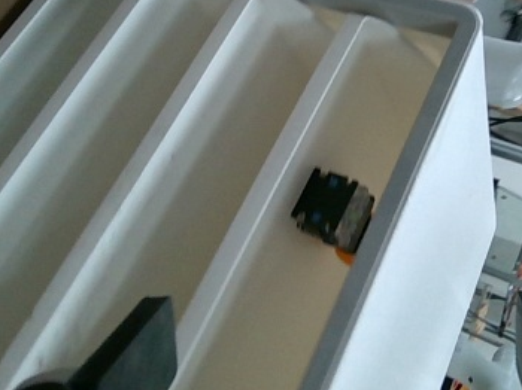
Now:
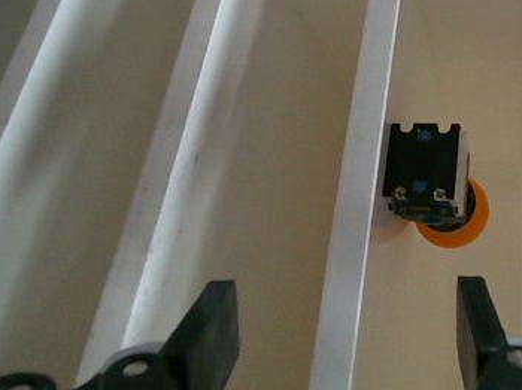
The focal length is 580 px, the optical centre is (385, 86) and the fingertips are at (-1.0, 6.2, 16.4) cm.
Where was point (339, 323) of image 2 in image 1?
[214, 282]
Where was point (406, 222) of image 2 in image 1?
[313, 238]
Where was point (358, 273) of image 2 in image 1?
[236, 255]
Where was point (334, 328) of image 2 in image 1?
[210, 285]
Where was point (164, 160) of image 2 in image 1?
[145, 156]
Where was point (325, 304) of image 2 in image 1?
[211, 268]
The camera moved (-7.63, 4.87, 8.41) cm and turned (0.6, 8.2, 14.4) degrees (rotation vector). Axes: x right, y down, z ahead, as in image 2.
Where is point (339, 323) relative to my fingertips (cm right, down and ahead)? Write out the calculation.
In image 1: (214, 282)
Lens distortion: small
With the camera's turn undone = (214, 282) rotated by (-0.6, -8.2, -14.4) degrees = (178, 347)
Parallax in x = 178 − 339 = -161 px
Pixels from centre = 178 − 385 = -207 px
Depth = (focal length × move right − pixels from centre × move ahead) / parallax = (580 × (-7.63) − (-207) × 8.41) / (-161) = (-4425.4 − (-1740.87)) / (-161) = -2684.53 / (-161) = 16.7 cm
Right of the camera = (x − centre x) × depth / focal length = (339 − 385) × 16.7 / 580 = -1.3 cm
Down from the camera = (y − centre y) × depth / focal length = (323 − 86) × 16.7 / 580 = 6.8 cm
From the fingertips = (right, down, depth) − fingertips = (-1.3, 6.8, 16.7) − (-1.0, 6.2, 16.4) = (-0.3, 0.6, 0.3) cm
Between the fingers? yes
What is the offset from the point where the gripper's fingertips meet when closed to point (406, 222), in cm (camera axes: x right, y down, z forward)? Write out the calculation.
In image 1: (313, 238)
Lens distortion: small
With the camera's turn undone = (313, 238) rotated by (-0.6, -8.2, -14.4) degrees = (270, 272)
Parallax in x = 270 − 406 = -136 px
Pixels from centre = 270 − 385 = -115 px
Depth = (focal length × move right − pixels from centre × move ahead) / parallax = (580 × (-7.63) − (-115) × 8.41) / (-136) = (-4425.4 − (-967.15)) / (-136) = -3458.25 / (-136) = 25.4 cm
Right of the camera = (x − centre x) × depth / focal length = (406 − 385) × 25.4 / 580 = 0.9 cm
Down from the camera = (y − centre y) × depth / focal length = (222 − 86) × 25.4 / 580 = 6.0 cm
From the fingertips = (right, down, depth) − fingertips = (0.9, 6.0, 25.4) − (-1.0, 6.2, 16.4) = (1.9, -0.2, 9.0) cm
Between the fingers? no
